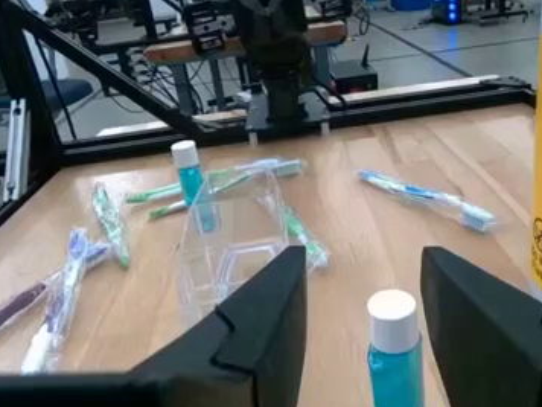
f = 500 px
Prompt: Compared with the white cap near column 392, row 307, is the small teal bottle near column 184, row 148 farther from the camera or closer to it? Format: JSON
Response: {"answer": "farther"}

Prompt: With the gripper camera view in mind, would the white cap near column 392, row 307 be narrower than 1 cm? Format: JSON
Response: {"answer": false}

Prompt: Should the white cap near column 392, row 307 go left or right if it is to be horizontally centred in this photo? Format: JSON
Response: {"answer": "left"}

